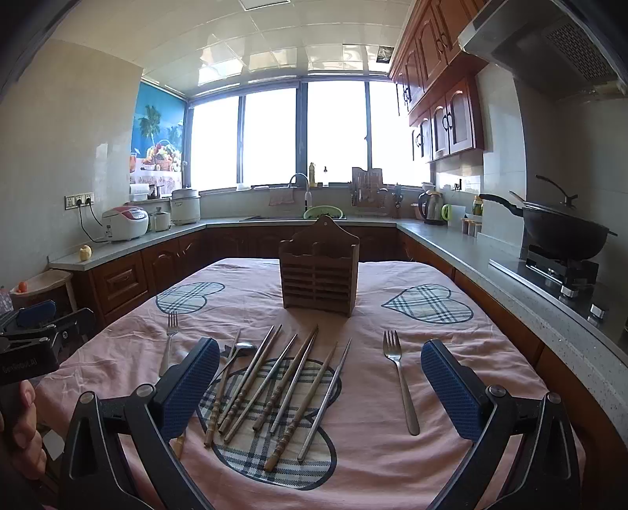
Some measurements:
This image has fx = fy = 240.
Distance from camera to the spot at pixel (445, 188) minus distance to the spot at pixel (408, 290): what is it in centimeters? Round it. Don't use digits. one hundred forty-two centimetres
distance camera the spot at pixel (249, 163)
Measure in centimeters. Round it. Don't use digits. two hundred twenty-eight centimetres
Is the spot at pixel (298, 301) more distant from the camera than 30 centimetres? yep
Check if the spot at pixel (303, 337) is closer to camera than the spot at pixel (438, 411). nope
